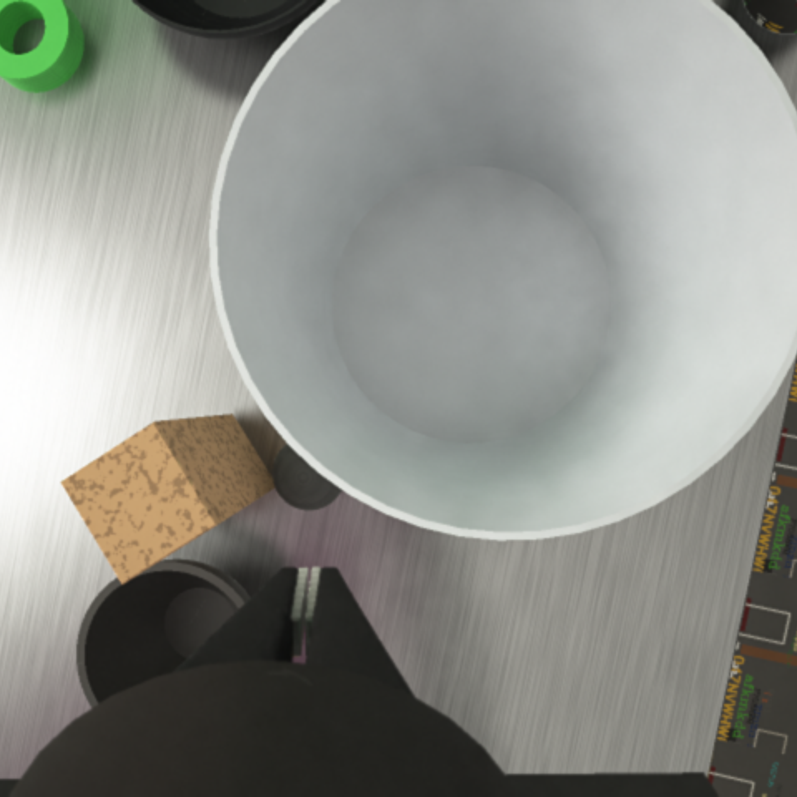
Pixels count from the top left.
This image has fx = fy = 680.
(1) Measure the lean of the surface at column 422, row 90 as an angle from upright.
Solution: 6°.
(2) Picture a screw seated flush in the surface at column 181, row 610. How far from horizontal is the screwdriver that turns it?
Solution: 90°.
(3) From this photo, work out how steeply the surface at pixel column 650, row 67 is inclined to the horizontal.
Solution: 84°.
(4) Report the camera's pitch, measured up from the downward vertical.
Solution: 2°.
